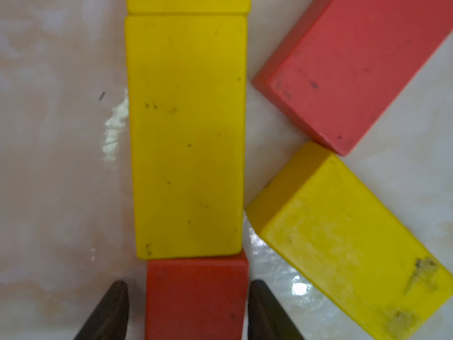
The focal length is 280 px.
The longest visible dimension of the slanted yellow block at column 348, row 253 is 6 cm.
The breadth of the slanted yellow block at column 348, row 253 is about 3 cm.
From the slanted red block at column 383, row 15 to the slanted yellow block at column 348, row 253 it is 6 cm.
